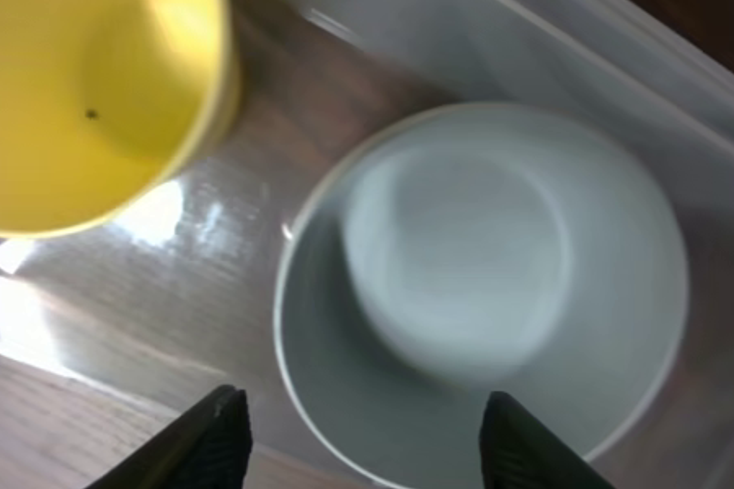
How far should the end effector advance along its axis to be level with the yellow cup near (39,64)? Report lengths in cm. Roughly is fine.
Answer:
9 cm
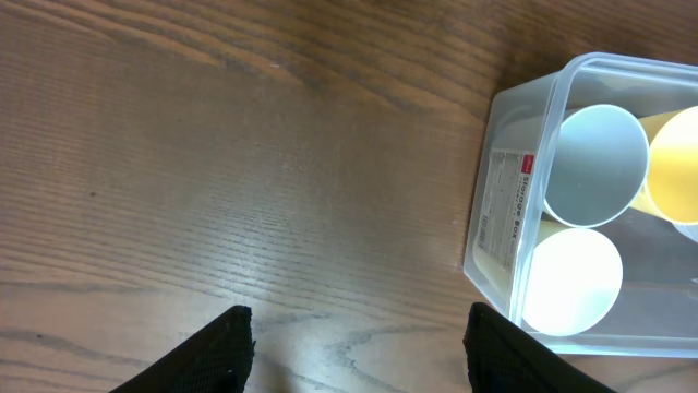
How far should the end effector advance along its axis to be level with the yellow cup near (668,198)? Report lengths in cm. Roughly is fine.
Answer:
14 cm
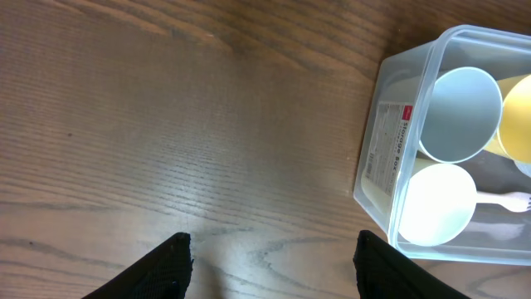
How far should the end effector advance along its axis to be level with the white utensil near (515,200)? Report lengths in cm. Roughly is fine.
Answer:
20 cm
